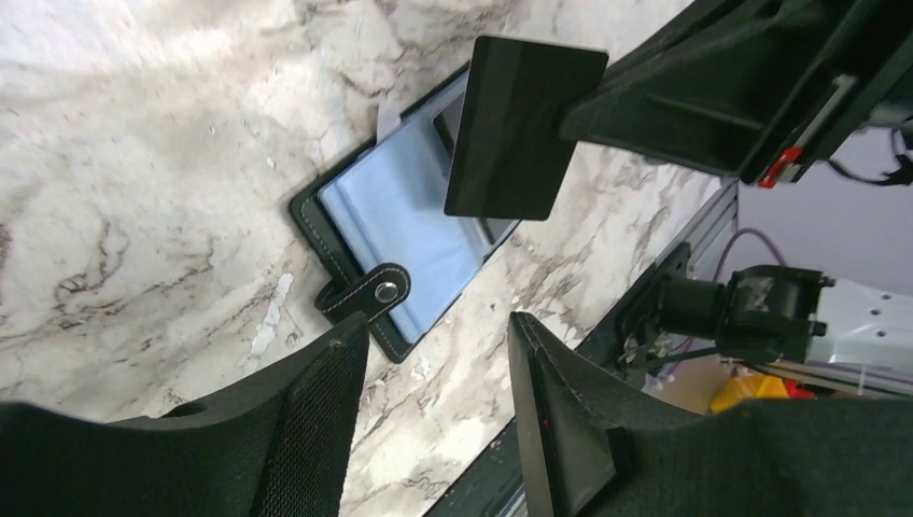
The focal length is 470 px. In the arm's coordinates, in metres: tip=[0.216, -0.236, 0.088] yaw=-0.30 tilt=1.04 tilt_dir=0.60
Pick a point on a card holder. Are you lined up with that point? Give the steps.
Card holder: at (360, 291)
Spot straight below the gripper: (306, 289)
Error right in the picture ≈ 0.012 m
Error up in the picture ≈ 0.001 m
Picture right, in the arm's axes = (cos(yaw), sin(yaw)) = (cos(-0.30), sin(-0.30)) = (0.955, -0.296)
Picture up, in the arm's axes = (-sin(yaw), cos(yaw)) = (0.296, 0.955)
Move = error right · picture right + error up · picture up = 0.012 · (0.955, -0.296) + 0.001 · (0.296, 0.955) = (0.012, -0.003) m
New position = tip + move = (0.216, -0.236) + (0.012, -0.003) = (0.228, -0.239) m
Distance to move = √(0.012² + (-0.003)²) = 0.012 m
Lined up (within 0.02 m)? 0.012 < 0.02, so yes
